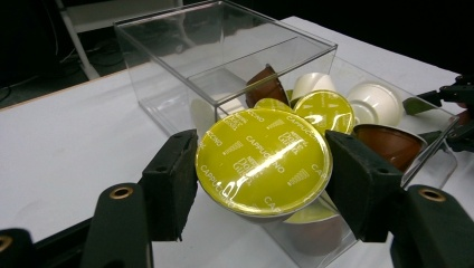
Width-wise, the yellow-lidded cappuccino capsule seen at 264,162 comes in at 4.9 cm.
